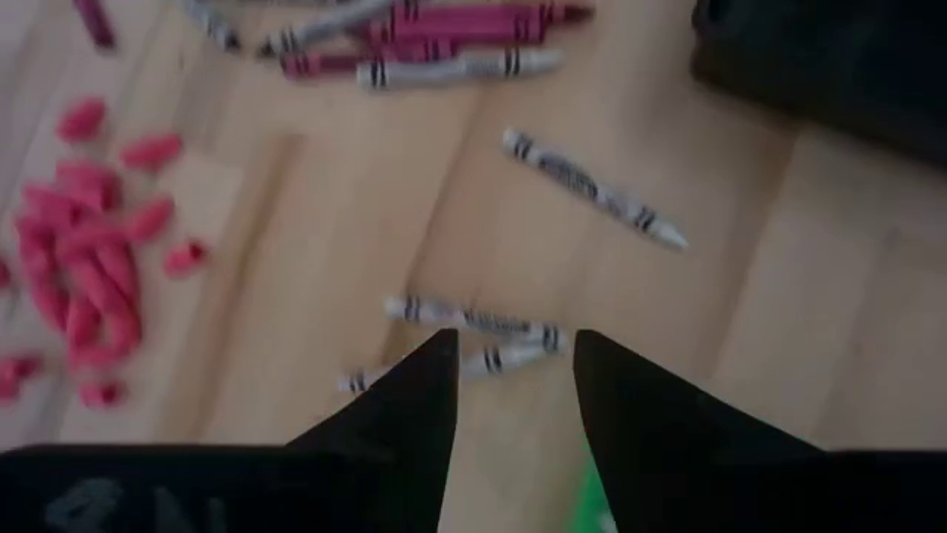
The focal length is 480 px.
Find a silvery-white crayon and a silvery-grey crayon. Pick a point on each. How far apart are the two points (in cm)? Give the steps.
Silvery-white crayon: pixel (534, 154), depth ~ 21.2 cm
Silvery-grey crayon: pixel (287, 37), depth ~ 22.4 cm
Gap in the image plane ~ 12.9 cm
Depth gap = 22.4 - 21.2 = 1.2 cm
Straight-line distance = sqrt(gap in the image plane**2 + depth gap**2) = sqrt(12.9**2 + 1.2**2) = 13.0 cm
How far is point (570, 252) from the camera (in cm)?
21.2
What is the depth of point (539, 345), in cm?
20.6
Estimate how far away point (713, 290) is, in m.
0.20
